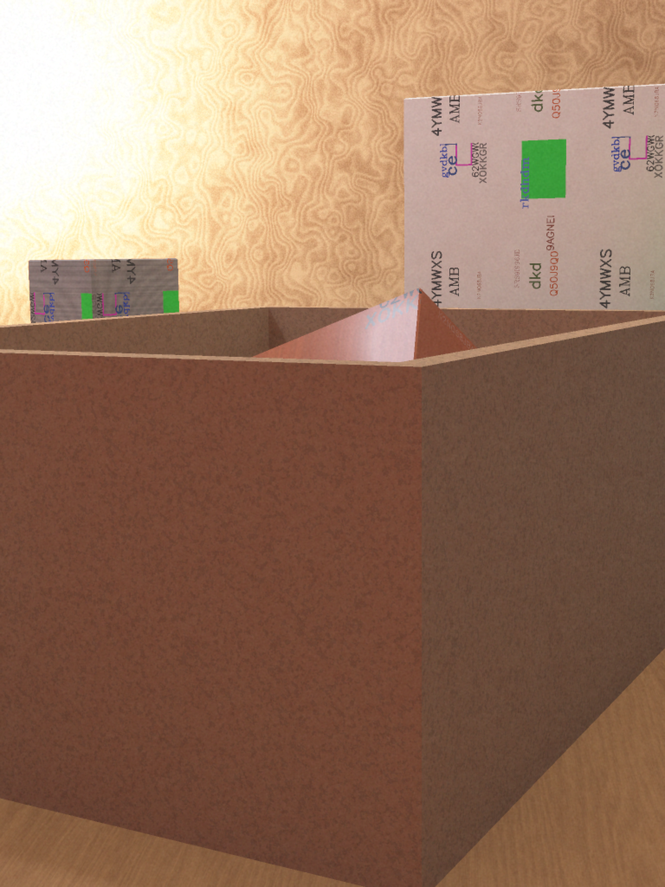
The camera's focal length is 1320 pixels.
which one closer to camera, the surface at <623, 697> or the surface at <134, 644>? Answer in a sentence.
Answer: Of the surface at <623, 697> and the surface at <134, 644>, nearest the camera position is the surface at <134, 644>.
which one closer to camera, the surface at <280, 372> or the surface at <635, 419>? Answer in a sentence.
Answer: Of the surface at <280, 372> and the surface at <635, 419>, nearest the camera position is the surface at <280, 372>.
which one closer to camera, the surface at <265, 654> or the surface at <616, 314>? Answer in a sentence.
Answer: Of the surface at <265, 654> and the surface at <616, 314>, nearest the camera position is the surface at <265, 654>.
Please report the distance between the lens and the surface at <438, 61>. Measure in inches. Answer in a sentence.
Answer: Looking through the camera, the surface at <438, 61> is about 50.1 inches away.
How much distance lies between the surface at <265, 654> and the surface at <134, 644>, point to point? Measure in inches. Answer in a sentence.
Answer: The surface at <265, 654> and the surface at <134, 644> sit about 2.1 inches from each other.
